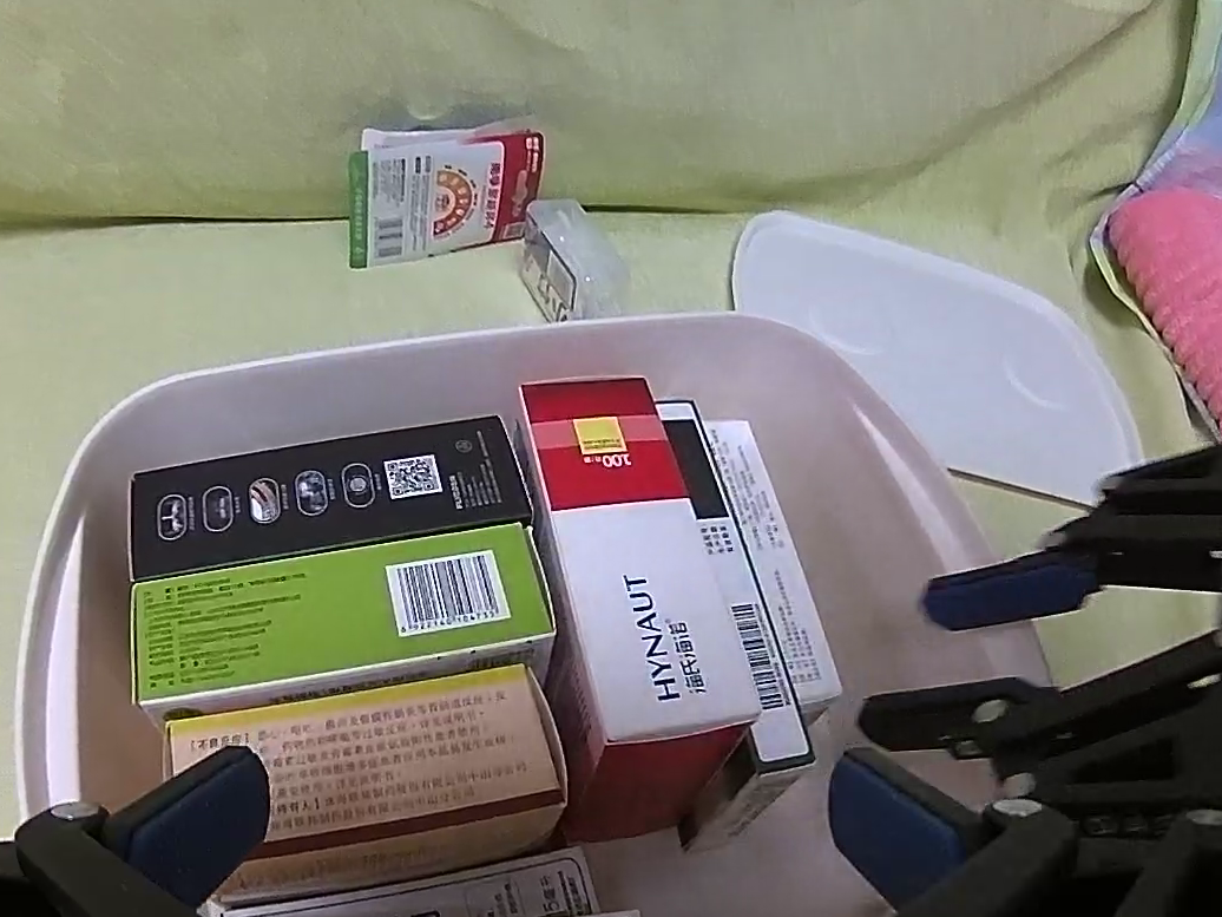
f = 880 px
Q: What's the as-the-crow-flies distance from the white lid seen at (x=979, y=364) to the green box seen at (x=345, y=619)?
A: 45.4 centimeters.
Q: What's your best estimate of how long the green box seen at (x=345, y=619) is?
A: 12.0 centimeters.
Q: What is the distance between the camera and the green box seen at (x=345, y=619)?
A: 24.2 centimeters.
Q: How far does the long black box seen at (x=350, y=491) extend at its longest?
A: 12.5 centimeters.
